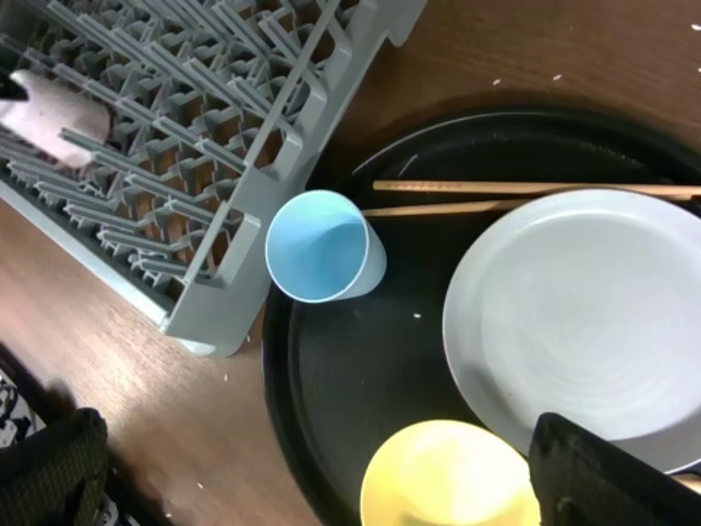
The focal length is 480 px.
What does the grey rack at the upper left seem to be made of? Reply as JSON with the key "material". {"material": "plastic"}
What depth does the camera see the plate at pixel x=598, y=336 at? About 13.2 in from the camera.
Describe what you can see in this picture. A round black tray on a brown wooden surface holds a white plate, a light blue cup, a yellow bowl and a pair of chopsticks, with a grey dish rack beside it and dark gripper parts at the edges.
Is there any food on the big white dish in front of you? No, it's empty.
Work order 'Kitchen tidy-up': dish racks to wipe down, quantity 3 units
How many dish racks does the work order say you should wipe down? The work order says 3 units.
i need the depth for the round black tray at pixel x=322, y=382 15.7 in from the camera.
